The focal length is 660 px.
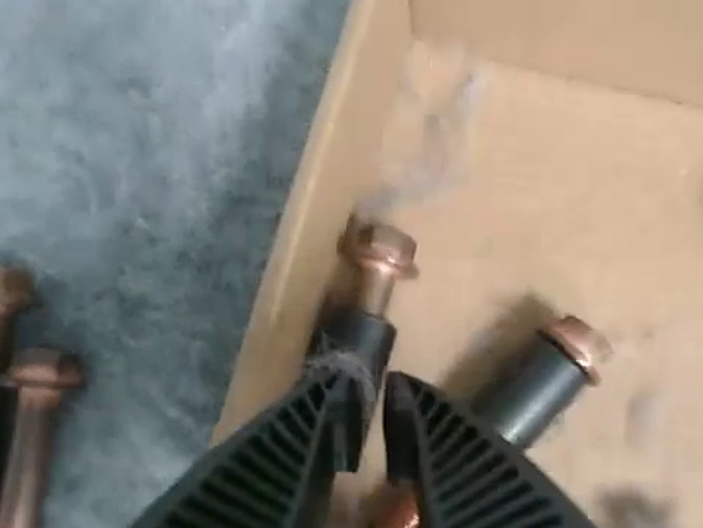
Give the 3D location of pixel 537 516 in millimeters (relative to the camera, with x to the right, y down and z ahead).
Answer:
(24, 33, 86)

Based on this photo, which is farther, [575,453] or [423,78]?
[423,78]

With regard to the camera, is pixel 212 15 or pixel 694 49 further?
pixel 212 15

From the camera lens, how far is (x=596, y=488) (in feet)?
0.561

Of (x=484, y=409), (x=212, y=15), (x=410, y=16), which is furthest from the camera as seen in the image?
(x=212, y=15)

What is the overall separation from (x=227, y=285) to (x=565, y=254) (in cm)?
9.7

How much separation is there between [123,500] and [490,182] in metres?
0.132

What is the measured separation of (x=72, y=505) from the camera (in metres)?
0.179

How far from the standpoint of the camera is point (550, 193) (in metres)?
0.194

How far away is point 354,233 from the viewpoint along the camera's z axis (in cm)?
17.9

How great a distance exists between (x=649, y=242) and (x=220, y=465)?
14.3 centimetres

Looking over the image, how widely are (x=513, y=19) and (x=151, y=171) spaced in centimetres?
11.5

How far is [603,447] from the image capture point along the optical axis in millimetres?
174

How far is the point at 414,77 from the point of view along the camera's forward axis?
0.204 m

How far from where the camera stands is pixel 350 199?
17.8 centimetres

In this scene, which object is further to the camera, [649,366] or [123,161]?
[123,161]

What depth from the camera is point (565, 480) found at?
17.2 cm

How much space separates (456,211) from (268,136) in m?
0.062

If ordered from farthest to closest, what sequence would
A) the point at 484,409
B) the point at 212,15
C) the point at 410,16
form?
1. the point at 212,15
2. the point at 410,16
3. the point at 484,409

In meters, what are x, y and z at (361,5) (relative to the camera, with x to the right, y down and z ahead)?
(0.002, -0.057, 0.148)

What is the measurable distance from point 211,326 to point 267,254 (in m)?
0.025

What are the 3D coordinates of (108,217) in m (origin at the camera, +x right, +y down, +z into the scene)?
(-0.070, -0.013, 0.201)

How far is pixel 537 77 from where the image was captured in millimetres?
205
